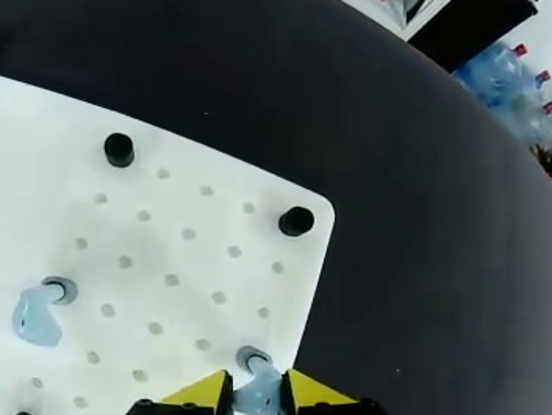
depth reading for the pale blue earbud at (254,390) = 9 cm
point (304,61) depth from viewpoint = 19 cm
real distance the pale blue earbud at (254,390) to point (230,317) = 4 cm
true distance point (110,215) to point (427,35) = 174 cm
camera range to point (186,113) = 15 cm
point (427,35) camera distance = 137 cm
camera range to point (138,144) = 13 cm
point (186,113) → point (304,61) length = 8 cm
